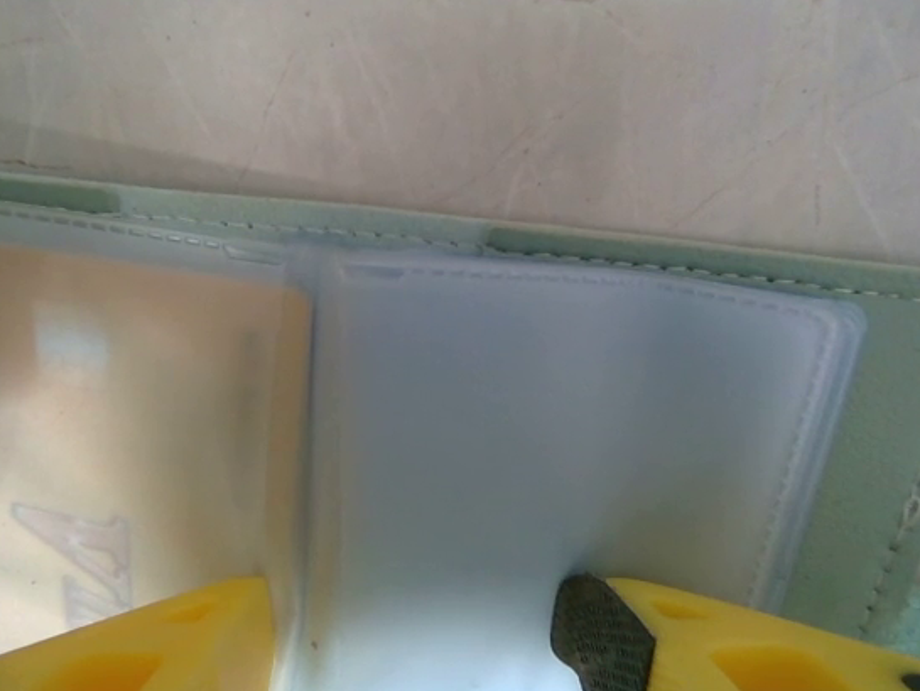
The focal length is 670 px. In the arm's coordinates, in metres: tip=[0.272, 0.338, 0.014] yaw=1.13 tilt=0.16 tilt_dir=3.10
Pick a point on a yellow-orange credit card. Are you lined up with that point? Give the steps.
Yellow-orange credit card: pixel (76, 441)
Going straight down, the gripper lands at: (433, 609)
Offset right in the picture: about -0.046 m
Offset up in the picture: about 0.026 m
Picture right, in the arm's axes = (cos(yaw), sin(yaw)) = (cos(1.13), sin(1.13)) = (0.427, 0.904)
Picture up, in the arm's axes = (-sin(yaw), cos(yaw)) = (-0.904, 0.427)
Move = offset right * picture right + offset up * picture up = -0.046 * (0.427, 0.904) + 0.026 * (-0.904, 0.427) = (-0.043, -0.030) m
New position = tip + move = (0.272, 0.338) + (-0.043, -0.030) = (0.229, 0.308) m
Length of the move = sqrt((-0.043)^2 + (-0.030)^2) = 0.052 m
Lined up (within 0.02 m)? 0.052 >= 0.02, so no
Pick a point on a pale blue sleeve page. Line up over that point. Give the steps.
Pale blue sleeve page: pixel (566, 424)
Going straight down, the gripper lands at: (433, 609)
Offset right in the picture: about 0.017 m
Offset up in the picture: about 0.029 m
Picture right, in the arm's axes = (cos(yaw), sin(yaw)) = (cos(1.13), sin(1.13)) = (0.427, 0.904)
Picture up, in the arm's axes = (-sin(yaw), cos(yaw)) = (-0.904, 0.427)
Move = offset right * picture right + offset up * picture up = 0.017 * (0.427, 0.904) + 0.029 * (-0.904, 0.427) = (-0.019, 0.028) m
New position = tip + move = (0.272, 0.338) + (-0.019, 0.028) = (0.253, 0.366) m
Length of the move = sqrt((-0.019)^2 + 0.028^2) = 0.034 m
Lined up before moving (within 0.02 m)? 0.034 >= 0.02, so no
